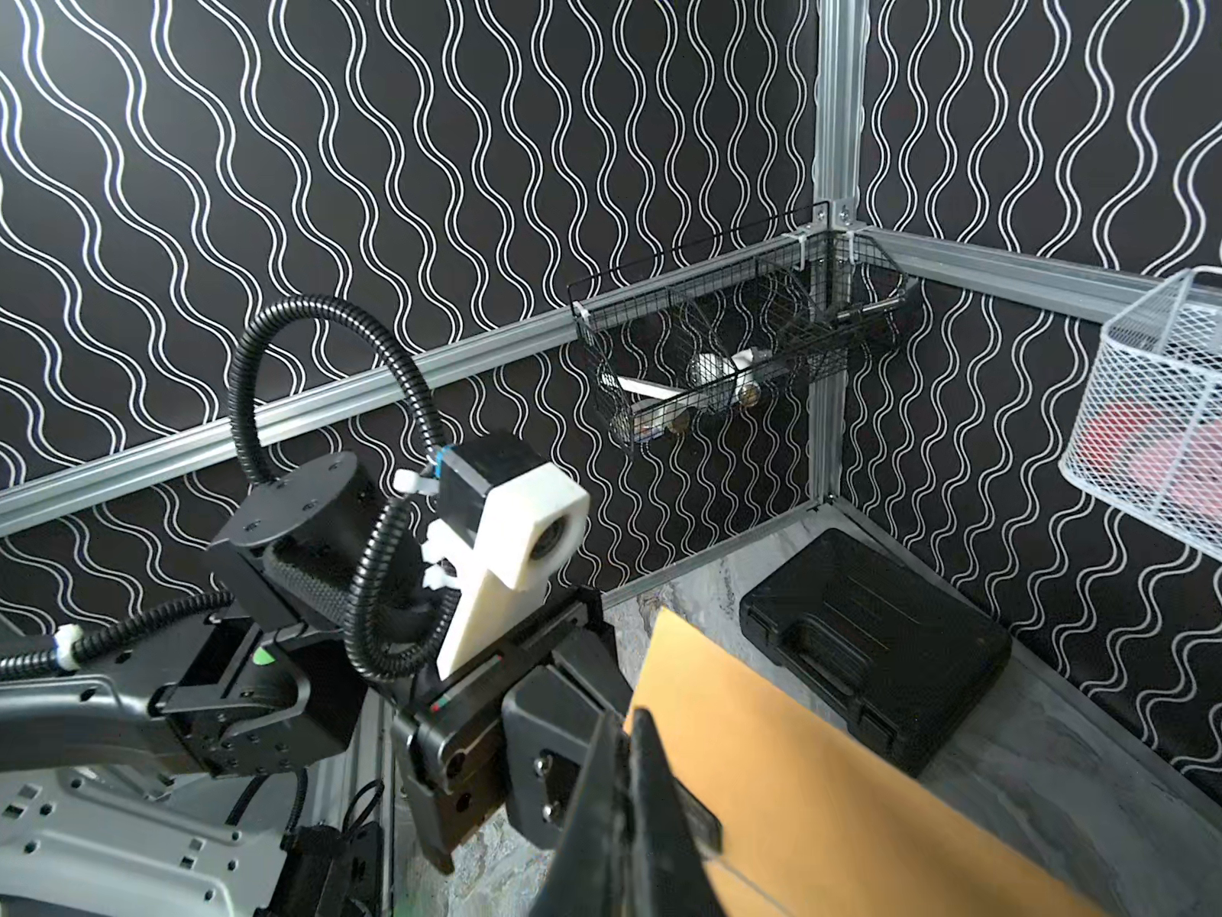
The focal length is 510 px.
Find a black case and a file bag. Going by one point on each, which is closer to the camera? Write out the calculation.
Black case: pixel (870, 636), depth ≈ 57.1 cm
File bag: pixel (790, 762), depth ≈ 13.7 cm
Compare the depths: 13.7 < 57.1
Closer: file bag
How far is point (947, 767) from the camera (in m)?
0.518
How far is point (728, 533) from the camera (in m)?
0.879
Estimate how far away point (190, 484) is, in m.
0.530
